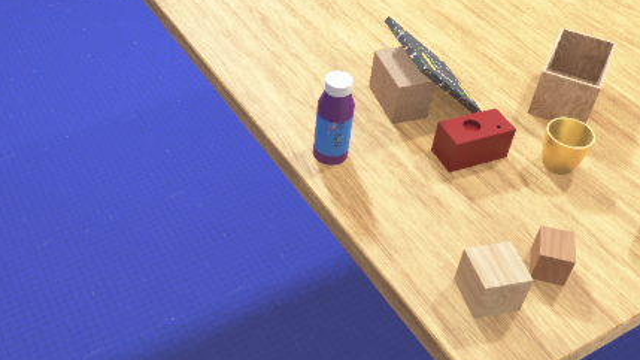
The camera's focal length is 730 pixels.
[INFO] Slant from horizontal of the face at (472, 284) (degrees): 89
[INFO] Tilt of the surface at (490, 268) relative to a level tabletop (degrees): 0
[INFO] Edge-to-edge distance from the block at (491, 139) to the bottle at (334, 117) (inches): 4
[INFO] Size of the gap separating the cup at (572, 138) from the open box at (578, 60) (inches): 2
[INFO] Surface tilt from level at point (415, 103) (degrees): 90
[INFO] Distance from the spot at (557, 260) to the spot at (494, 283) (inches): 3
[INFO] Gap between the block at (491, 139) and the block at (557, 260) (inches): 5
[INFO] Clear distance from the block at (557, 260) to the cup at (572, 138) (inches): 5
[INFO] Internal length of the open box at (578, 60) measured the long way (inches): 4
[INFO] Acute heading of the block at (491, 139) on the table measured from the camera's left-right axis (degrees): 24
